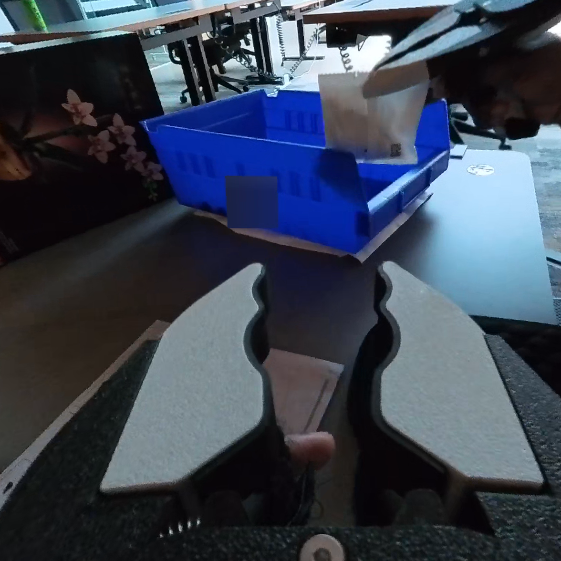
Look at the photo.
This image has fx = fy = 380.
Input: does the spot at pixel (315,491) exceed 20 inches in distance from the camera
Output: No
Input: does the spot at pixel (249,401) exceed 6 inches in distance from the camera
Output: No
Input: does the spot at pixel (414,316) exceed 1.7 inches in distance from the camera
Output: Yes
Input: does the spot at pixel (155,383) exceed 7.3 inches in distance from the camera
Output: No
